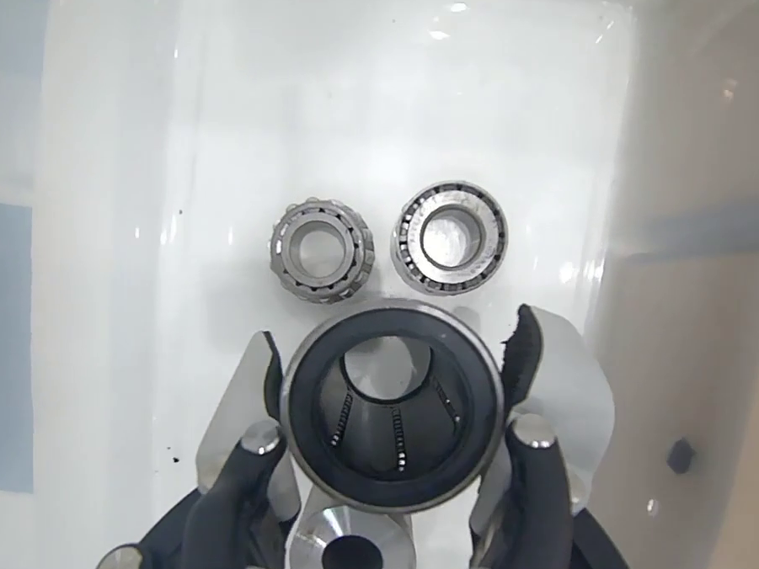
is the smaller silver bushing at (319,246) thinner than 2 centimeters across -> No
